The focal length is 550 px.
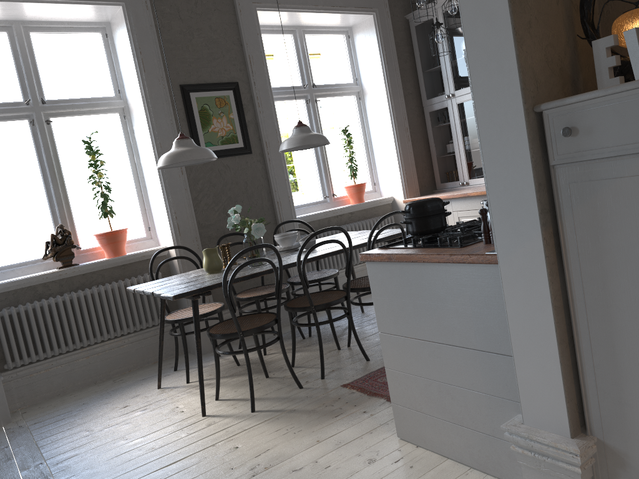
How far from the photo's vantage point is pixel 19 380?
3901 millimetres

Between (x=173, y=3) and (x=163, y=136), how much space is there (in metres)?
1.09

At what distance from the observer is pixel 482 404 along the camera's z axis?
6.62 ft

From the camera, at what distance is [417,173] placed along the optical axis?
5964 millimetres

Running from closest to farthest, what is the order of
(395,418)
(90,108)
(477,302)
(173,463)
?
(477,302)
(395,418)
(173,463)
(90,108)

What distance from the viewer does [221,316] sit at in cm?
394

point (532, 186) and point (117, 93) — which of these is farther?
point (117, 93)

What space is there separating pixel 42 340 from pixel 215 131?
206 cm

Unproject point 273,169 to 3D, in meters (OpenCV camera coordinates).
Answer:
(-0.62, -0.62, 4.89)

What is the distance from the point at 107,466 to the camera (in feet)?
8.97

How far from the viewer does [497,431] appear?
1.99 m

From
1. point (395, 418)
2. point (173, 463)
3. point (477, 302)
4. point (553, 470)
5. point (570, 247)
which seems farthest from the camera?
point (173, 463)

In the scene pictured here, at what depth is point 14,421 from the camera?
3673 mm

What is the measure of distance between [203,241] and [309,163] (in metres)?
5.53

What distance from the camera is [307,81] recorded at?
559cm

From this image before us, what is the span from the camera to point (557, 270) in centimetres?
164

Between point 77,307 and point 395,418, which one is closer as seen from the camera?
point 395,418

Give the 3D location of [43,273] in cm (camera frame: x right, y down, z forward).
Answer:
(-216, 25, 399)

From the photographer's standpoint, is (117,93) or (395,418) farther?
(117,93)

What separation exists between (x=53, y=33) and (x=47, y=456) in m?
3.13

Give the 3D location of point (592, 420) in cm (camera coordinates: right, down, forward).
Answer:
(75, 54, 166)

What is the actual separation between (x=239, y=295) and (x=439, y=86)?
3.07 metres

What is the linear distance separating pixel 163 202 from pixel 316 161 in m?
1.81
